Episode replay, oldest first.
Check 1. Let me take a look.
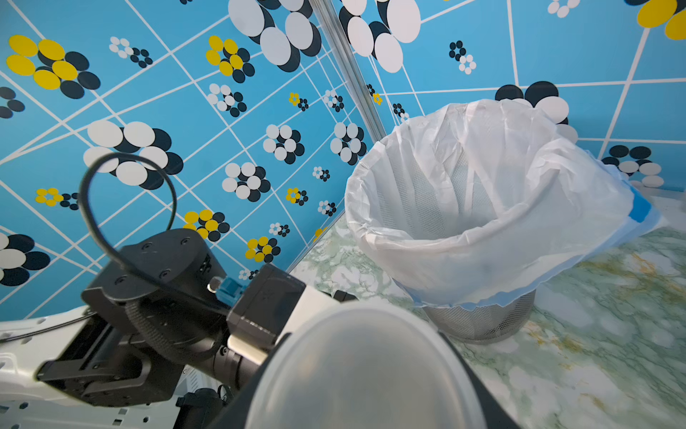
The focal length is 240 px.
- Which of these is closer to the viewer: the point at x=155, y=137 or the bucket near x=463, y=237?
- It's the bucket near x=463, y=237.
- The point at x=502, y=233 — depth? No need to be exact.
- Approximately 19 cm.
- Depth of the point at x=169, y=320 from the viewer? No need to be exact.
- It's 16 cm away.
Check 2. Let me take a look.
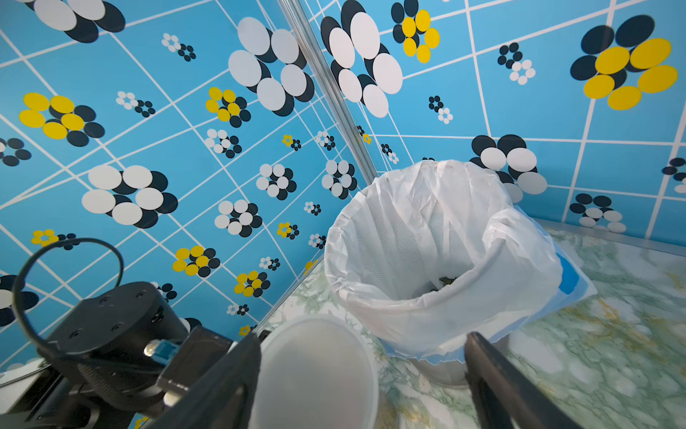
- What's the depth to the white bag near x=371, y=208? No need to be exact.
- Roughly 40 cm from the viewpoint.
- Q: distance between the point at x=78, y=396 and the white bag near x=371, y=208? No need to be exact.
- About 35 cm.
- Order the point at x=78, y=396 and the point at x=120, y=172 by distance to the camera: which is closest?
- The point at x=78, y=396.
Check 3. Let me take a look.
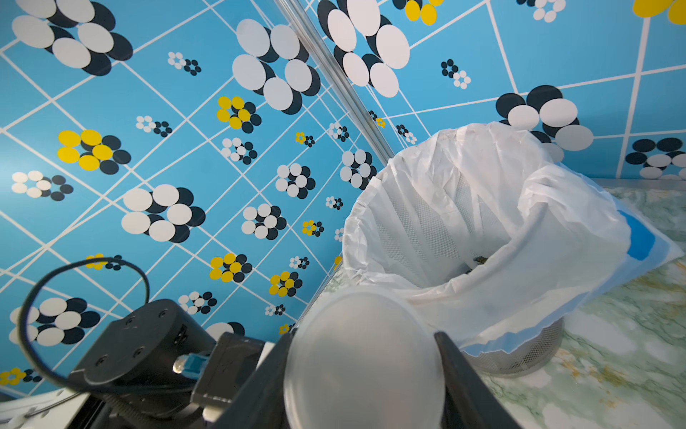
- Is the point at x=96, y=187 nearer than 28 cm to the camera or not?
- No
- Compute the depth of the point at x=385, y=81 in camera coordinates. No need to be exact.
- 62 cm.
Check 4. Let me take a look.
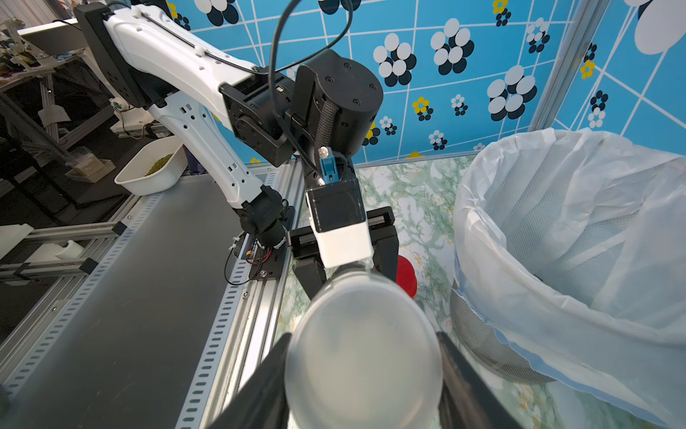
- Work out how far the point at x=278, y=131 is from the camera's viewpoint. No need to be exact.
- Depth: 25 cm.
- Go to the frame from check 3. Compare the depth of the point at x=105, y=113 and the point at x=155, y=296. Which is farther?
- The farther one is the point at x=155, y=296.
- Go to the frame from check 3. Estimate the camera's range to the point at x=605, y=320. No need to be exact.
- Estimated at 32 cm.
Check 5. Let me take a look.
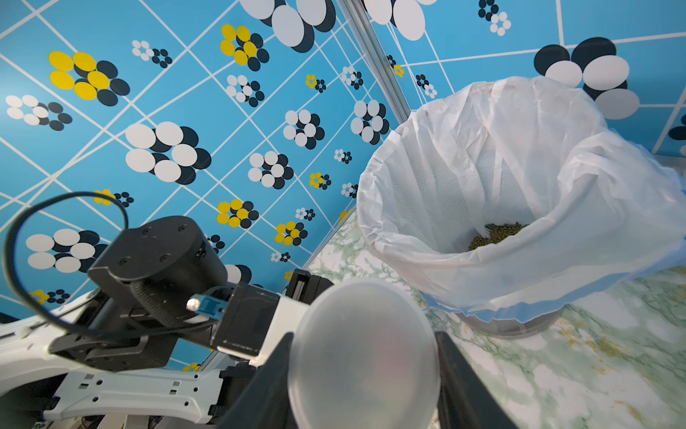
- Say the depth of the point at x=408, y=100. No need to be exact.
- It's about 74 cm away.
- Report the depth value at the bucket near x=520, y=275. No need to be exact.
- 19 cm.
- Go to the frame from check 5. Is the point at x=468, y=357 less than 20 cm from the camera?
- No
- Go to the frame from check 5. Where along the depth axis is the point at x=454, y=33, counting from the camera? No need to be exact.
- I'd say 50 cm.
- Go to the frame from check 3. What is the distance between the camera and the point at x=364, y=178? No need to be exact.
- About 82 cm.
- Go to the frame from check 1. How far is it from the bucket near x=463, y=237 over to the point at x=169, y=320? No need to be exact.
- roughly 22 cm
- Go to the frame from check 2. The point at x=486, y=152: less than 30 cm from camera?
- No
